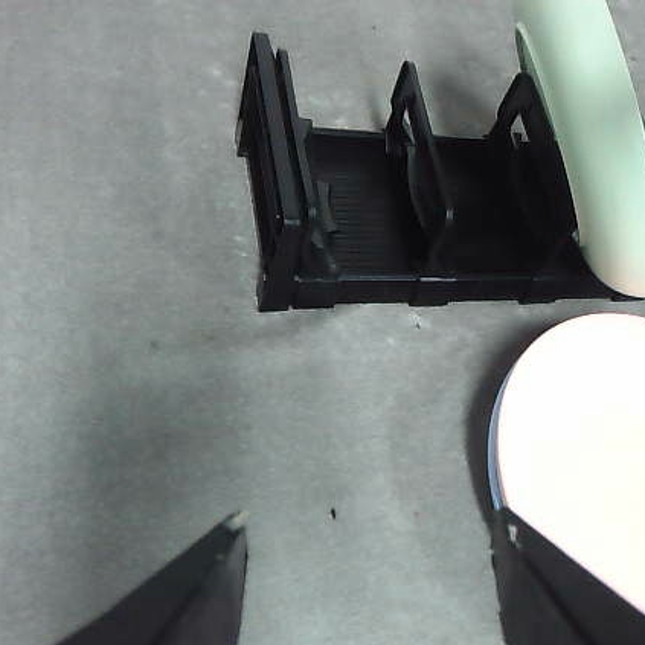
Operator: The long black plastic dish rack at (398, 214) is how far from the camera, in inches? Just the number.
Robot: 16.5
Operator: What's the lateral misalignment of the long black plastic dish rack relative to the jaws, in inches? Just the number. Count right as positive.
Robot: 0.6
